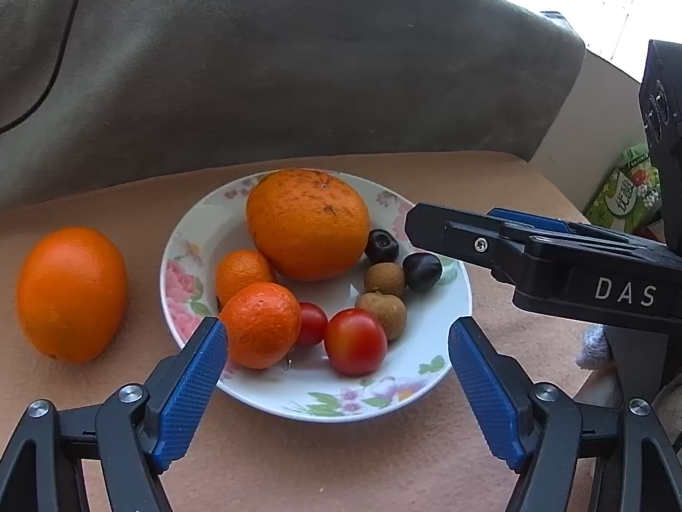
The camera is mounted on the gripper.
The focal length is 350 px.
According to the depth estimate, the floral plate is 14.9 cm from the camera.
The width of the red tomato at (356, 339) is 3.0 cm.
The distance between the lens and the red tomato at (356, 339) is 16.1 cm.
